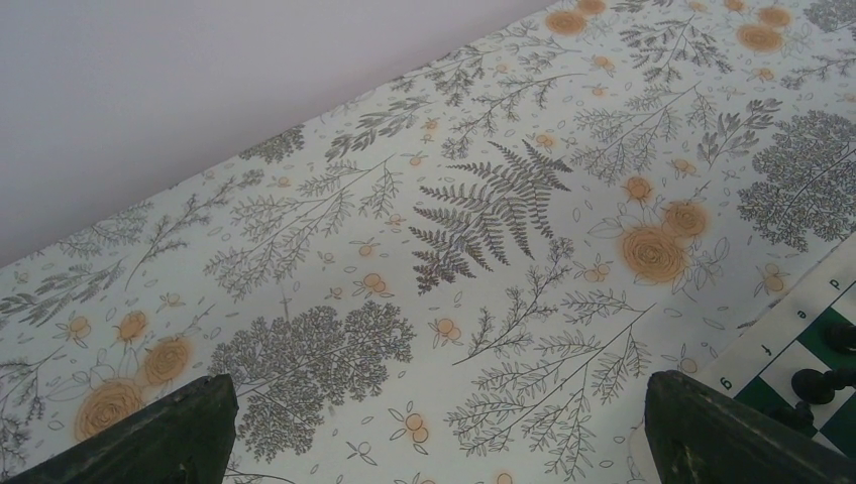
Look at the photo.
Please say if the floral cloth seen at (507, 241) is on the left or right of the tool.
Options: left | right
right
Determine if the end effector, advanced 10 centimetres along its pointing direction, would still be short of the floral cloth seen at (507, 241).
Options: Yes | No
Yes
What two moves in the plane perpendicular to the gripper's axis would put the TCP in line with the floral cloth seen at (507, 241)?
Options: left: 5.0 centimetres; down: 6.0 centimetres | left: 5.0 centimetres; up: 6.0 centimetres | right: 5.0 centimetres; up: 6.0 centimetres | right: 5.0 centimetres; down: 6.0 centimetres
right: 5.0 centimetres; down: 6.0 centimetres
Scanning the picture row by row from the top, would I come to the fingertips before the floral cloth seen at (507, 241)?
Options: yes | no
no
